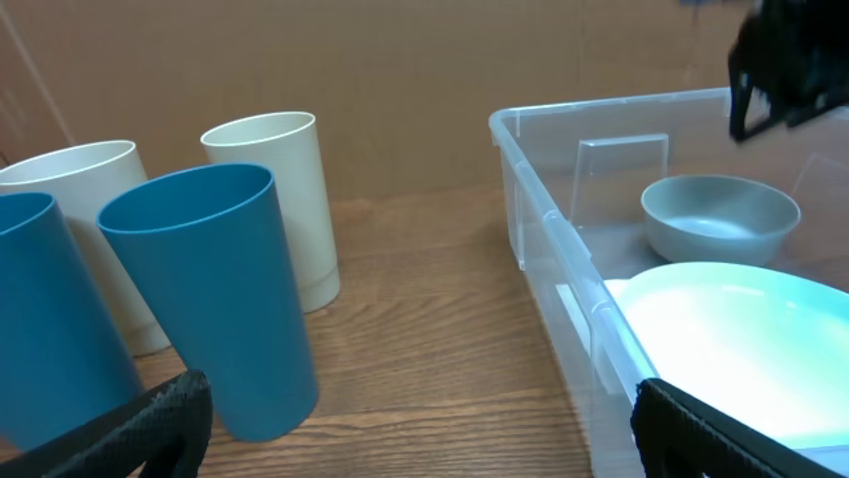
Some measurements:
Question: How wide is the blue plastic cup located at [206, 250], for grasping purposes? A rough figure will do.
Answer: 3 in

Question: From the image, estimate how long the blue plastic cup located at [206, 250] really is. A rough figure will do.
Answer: 7 in

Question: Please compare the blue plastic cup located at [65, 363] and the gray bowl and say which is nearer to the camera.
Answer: the blue plastic cup

